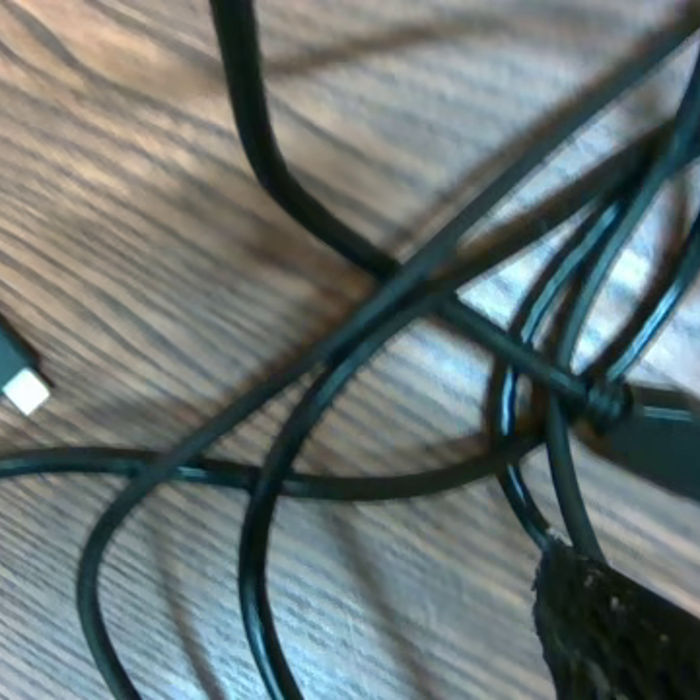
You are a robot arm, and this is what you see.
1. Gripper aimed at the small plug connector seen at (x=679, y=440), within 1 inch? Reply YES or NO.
NO
